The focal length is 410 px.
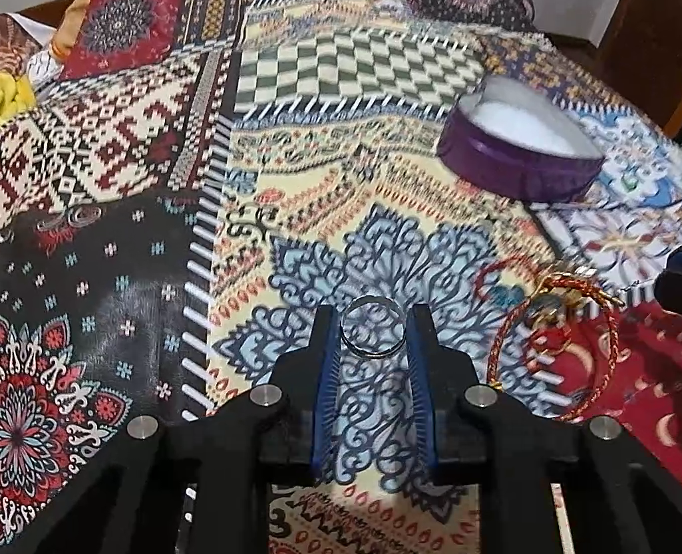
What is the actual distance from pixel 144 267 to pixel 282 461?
0.389ft

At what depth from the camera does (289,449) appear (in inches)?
2.90

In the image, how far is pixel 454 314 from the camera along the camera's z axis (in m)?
0.17

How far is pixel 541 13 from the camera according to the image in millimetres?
1550

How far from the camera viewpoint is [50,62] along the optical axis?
43.4 cm

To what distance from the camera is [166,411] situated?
13.8cm

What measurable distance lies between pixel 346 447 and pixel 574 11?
235.0 centimetres

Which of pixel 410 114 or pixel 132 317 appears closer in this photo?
pixel 132 317

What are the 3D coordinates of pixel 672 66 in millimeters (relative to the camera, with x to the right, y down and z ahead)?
(1530, -915, 1228)

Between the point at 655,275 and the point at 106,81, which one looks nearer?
the point at 655,275

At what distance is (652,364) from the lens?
144mm

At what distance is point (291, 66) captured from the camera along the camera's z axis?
0.26 metres

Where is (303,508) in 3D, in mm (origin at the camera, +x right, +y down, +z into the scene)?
(-14, 81, 125)

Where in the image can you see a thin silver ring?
[372, 335]

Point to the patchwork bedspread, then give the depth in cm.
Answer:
(308, 158), 22.6 cm

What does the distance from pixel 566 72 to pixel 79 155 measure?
17.61 inches

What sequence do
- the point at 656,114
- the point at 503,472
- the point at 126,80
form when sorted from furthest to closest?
1. the point at 656,114
2. the point at 126,80
3. the point at 503,472

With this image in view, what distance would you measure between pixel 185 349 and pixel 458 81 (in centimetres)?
27.6

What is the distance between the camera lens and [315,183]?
215 millimetres
